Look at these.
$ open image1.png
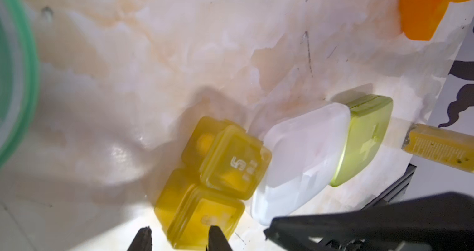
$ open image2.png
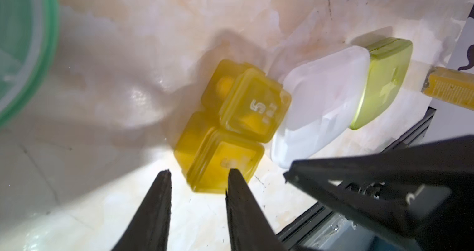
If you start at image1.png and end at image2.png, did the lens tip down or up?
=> down
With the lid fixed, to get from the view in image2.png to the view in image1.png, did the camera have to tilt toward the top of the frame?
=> yes
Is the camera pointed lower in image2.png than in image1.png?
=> yes
